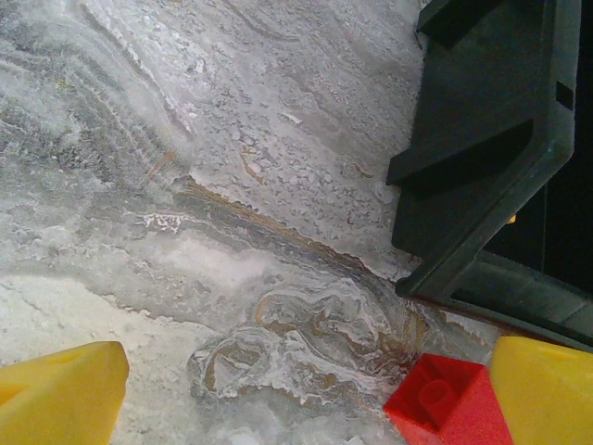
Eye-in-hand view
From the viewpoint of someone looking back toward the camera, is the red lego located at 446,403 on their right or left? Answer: left
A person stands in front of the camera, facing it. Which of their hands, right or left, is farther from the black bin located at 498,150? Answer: right
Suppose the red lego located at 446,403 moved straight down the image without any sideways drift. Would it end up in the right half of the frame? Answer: yes
